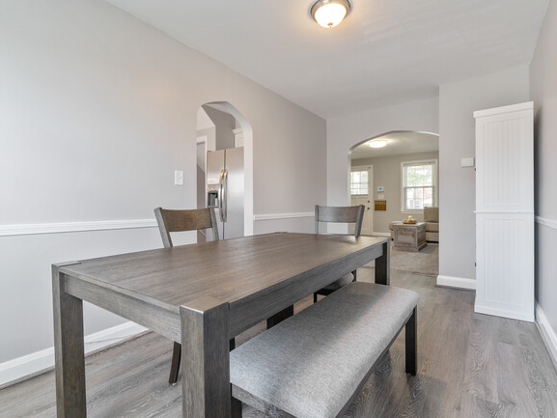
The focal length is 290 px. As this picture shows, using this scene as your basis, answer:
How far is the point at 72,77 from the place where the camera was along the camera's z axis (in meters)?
1.81

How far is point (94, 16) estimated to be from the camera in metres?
1.92

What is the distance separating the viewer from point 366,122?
14.2ft

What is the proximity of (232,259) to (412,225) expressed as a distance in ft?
18.8

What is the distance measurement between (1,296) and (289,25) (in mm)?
2615

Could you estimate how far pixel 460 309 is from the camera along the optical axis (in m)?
2.60

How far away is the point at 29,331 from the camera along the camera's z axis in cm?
164

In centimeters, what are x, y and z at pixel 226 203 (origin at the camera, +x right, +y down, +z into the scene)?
(-68, -8, 372)

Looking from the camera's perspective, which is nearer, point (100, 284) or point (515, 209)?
point (100, 284)

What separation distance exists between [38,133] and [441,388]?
2650mm

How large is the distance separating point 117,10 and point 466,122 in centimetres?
351

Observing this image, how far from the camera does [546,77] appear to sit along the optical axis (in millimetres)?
2159

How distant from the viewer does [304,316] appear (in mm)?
1164

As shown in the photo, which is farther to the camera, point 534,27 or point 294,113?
point 294,113

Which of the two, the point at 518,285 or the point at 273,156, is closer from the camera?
the point at 518,285

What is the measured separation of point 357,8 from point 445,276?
292 centimetres

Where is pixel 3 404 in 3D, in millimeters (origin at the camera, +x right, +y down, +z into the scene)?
(-1347, 954, 1375)

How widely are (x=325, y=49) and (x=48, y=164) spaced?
93.5 inches

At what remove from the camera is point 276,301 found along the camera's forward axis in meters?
0.77

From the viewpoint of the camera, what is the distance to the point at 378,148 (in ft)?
24.7

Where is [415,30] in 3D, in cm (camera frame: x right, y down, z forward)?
(112, -146, 235)

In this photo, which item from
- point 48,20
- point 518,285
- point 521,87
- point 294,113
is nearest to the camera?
point 48,20

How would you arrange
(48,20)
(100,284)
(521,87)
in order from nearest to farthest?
(100,284)
(48,20)
(521,87)
